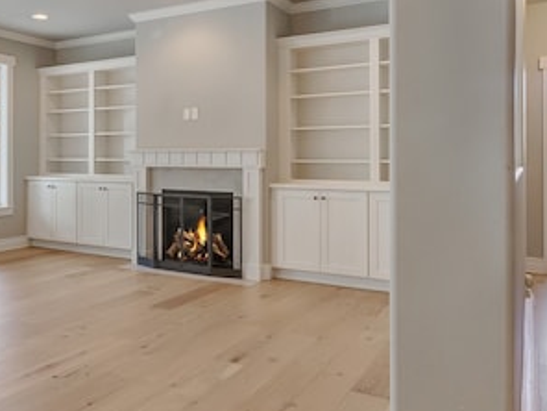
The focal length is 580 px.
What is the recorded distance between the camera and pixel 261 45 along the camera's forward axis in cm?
548

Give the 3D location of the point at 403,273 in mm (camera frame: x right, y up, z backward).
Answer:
(224, -121, -1109)

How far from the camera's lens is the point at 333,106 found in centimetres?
593

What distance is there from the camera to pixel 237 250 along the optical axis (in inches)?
218

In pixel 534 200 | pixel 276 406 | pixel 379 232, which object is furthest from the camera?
pixel 534 200

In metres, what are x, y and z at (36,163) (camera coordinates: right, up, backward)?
(-3.09, 0.55, -7.10)

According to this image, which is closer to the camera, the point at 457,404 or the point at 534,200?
the point at 457,404

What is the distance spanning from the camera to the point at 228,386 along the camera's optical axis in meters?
2.78

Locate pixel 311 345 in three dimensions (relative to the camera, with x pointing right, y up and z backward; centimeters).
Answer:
(20, -83, -353)

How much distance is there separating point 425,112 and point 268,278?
454cm

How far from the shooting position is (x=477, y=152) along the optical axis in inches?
42.1

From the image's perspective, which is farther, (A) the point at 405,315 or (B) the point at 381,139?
(B) the point at 381,139

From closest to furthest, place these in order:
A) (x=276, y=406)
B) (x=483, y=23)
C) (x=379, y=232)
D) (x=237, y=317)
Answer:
(x=483, y=23)
(x=276, y=406)
(x=237, y=317)
(x=379, y=232)

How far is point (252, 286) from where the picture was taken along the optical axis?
17.3 feet

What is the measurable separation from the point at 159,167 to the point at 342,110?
6.27 ft

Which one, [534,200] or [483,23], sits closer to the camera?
[483,23]

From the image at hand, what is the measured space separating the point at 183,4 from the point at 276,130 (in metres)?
1.57

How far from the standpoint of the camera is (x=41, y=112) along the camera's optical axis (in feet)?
23.3

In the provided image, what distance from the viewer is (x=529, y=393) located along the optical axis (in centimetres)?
287

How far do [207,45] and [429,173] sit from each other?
16.2 ft

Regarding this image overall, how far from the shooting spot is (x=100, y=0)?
215 inches

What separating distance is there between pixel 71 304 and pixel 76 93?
386 centimetres

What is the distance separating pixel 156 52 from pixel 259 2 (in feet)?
4.03
